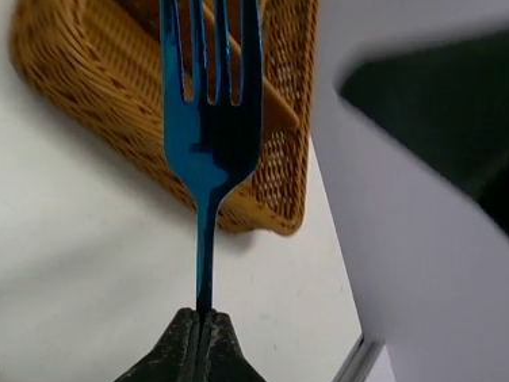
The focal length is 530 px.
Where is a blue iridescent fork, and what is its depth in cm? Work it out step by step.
Pixel: (211, 136)
Endpoints: (162, 126), (261, 123)
Apparent size = √((261 − 162)² + (126 − 123)²) = 99 px
Real size ≈ 2.8 cm
Depth = focal length × real size / apparent size = 530 × 2.8 / 99 = 15.0 cm
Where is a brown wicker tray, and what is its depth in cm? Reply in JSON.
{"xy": [85, 48], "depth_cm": 29.5}
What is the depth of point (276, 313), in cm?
57.3
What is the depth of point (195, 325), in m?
0.127
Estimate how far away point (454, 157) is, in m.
0.159
